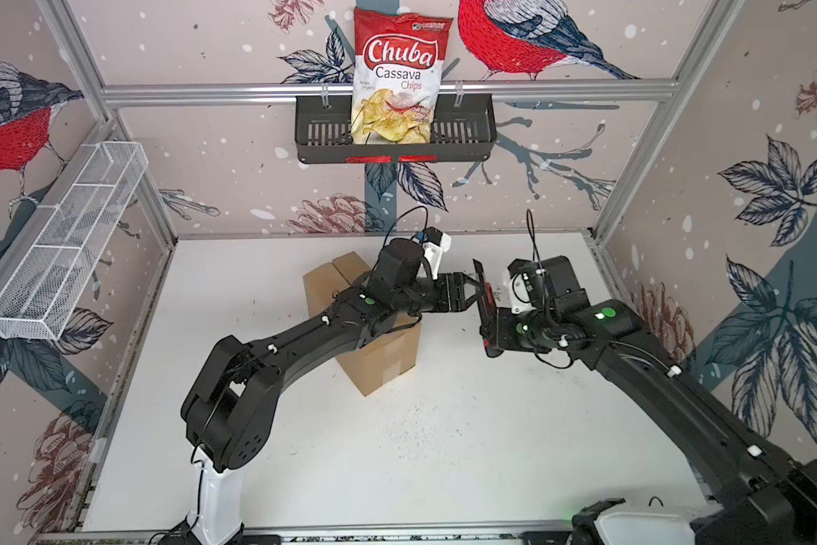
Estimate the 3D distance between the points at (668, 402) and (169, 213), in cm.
116.5
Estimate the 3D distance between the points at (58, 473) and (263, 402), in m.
0.611
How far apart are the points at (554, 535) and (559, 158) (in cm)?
81.5
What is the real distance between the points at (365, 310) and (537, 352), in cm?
26.7
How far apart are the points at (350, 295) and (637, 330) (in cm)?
37.6
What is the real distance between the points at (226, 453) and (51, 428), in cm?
52.9
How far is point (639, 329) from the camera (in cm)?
53.5
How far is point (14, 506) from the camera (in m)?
0.731
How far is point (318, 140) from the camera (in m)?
0.952
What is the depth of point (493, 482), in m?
0.821
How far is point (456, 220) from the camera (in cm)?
124.0
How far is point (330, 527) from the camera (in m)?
0.775
